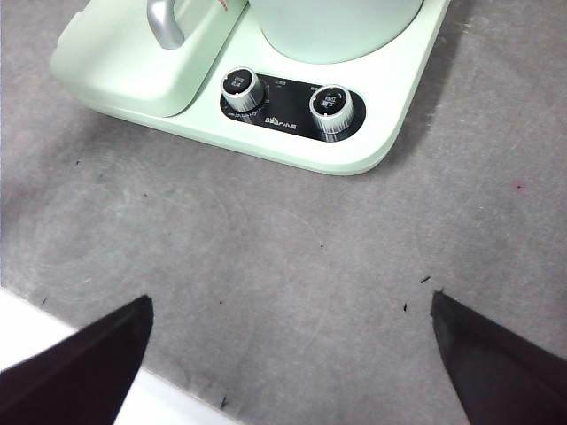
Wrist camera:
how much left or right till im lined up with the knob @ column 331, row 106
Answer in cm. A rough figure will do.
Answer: Right: 3 cm.
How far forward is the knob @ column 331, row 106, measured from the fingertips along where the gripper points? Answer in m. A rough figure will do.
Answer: 0.21 m.
